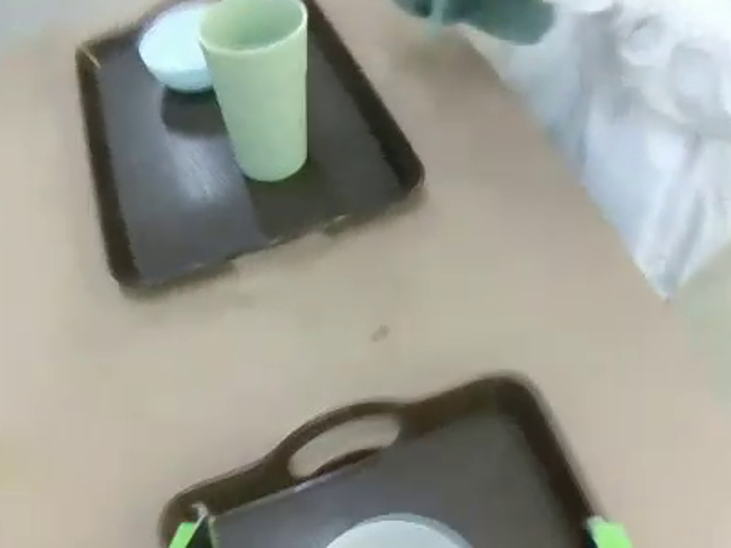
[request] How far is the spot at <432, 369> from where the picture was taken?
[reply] It's about 0.500 m away.
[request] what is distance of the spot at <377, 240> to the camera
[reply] 0.567 m from the camera.
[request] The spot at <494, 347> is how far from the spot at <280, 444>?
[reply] My estimate is 0.183 m.
